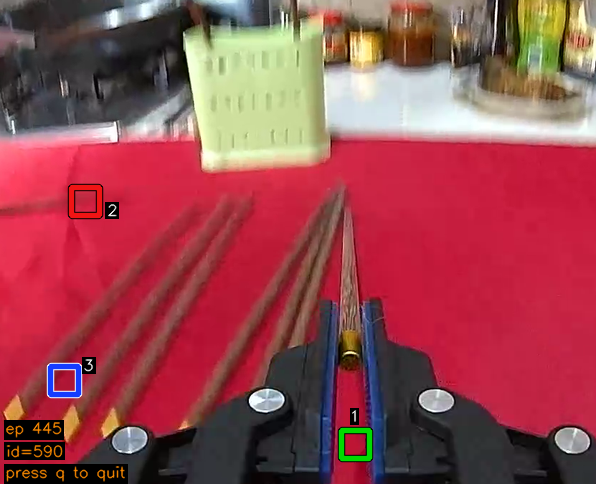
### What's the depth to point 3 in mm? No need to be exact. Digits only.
240

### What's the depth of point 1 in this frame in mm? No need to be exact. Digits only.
197

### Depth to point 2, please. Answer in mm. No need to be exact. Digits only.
434

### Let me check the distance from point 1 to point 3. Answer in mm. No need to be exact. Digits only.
178

